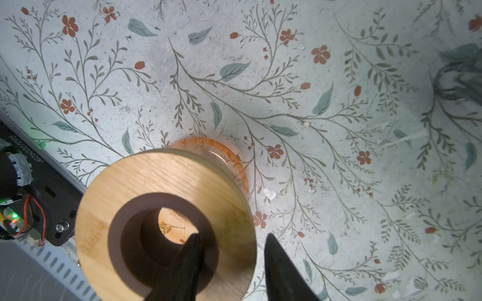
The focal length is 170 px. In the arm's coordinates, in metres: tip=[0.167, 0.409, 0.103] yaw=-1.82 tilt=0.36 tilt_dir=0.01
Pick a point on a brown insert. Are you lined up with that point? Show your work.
Brown insert: at (134, 267)
Going straight down, the gripper lands at: (230, 243)
Offset right in the image: about -0.050 m
Offset up in the image: about -0.010 m
Image right, in the arm's axes = (cos(yaw), sin(yaw)) = (cos(-1.82), sin(-1.82)) = (-0.247, -0.969)
Image up, in the arm's axes = (-sin(yaw), cos(yaw)) = (0.969, -0.247)
Move = offset right * image right + offset up * image up = -0.050 * (-0.247, -0.969) + (-0.010) * (0.969, -0.247) = (0.003, 0.051) m
Target = tip + move = (0.167, 0.409) + (0.003, 0.051) = (0.170, 0.460) m
Length of the move = sqrt(0.003^2 + 0.051^2) = 0.051 m
Lined up (within 0.02 m)? 0.051 >= 0.02, so no
